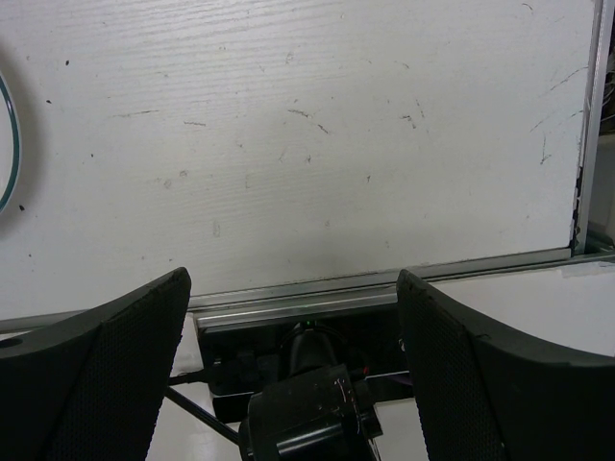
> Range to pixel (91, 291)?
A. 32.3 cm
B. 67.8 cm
A.
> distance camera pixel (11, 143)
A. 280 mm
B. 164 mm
A.
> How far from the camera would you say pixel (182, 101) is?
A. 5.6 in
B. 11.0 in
B.
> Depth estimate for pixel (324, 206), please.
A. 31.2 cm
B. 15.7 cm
A.
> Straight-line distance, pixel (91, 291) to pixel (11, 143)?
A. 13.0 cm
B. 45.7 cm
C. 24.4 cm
A.
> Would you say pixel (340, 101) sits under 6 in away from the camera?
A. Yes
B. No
B.
